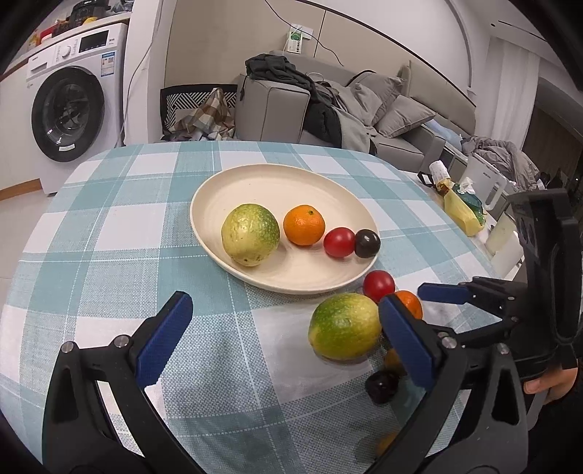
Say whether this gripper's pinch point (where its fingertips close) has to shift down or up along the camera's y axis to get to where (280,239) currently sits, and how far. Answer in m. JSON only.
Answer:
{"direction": "up", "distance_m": 0.024}

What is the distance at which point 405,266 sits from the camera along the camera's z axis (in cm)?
23.7

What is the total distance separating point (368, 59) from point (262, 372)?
2.077 metres

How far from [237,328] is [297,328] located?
0.045 metres

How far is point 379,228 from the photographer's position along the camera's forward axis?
0.284 m

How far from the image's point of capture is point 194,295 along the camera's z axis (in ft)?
0.530

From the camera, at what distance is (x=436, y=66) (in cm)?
150.0

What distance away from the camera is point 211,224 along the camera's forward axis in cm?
21.7

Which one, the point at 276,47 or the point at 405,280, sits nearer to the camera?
the point at 405,280

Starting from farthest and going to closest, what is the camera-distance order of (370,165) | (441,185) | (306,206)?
1. (441,185)
2. (370,165)
3. (306,206)

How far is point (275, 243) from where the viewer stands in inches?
6.91

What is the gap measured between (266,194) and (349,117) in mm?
949

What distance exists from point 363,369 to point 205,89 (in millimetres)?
1602

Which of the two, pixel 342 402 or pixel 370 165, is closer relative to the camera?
pixel 342 402

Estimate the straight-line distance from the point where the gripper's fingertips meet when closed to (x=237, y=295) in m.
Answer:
0.059

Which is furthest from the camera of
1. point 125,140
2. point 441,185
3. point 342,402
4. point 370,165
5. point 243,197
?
point 125,140

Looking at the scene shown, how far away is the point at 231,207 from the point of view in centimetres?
24.6

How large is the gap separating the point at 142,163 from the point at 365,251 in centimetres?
34.3

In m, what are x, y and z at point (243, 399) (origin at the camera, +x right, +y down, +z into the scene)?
(-0.027, 0.109, 0.111)

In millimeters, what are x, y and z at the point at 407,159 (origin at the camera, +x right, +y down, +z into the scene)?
(776, -440, 1230)

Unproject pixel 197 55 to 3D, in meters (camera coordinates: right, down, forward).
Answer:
(-0.571, -1.130, 1.051)

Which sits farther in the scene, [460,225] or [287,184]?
[460,225]

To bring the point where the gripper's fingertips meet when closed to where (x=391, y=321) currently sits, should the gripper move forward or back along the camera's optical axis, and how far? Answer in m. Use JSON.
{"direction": "back", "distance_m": 0.038}

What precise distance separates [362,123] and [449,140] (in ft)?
3.757

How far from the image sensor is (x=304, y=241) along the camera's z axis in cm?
21.0

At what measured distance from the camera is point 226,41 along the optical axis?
3.426 ft

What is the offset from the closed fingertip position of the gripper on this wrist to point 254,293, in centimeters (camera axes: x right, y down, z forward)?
(-2.5, 1.8, 4.7)
